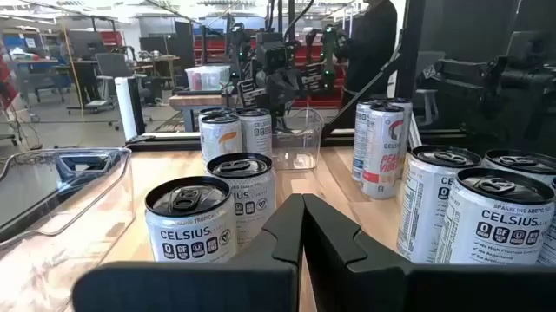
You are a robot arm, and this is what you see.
By how much does the camera's distance to point (213, 82) exceed its distance to point (27, 297)? Give it in cm.
173.4 cm
Which is farther out, point (294, 67) or point (65, 16)?
Point (65, 16)
Can you tell how far point (182, 209) is from the camera? Give it in cm.
17.4 cm
What depth would a depth sensor at the camera report for point (50, 113)? Give it in cm.
399.4 cm
Quick one: depth of point (432, 206)? Give it in cm.
23.7 cm
Based on this photo, what's the distance between point (50, 113) and point (432, 206)? Give it in cm.
512.5 cm
From point (213, 82), how far is point (294, 67)? Give it in cm.
159.7 cm
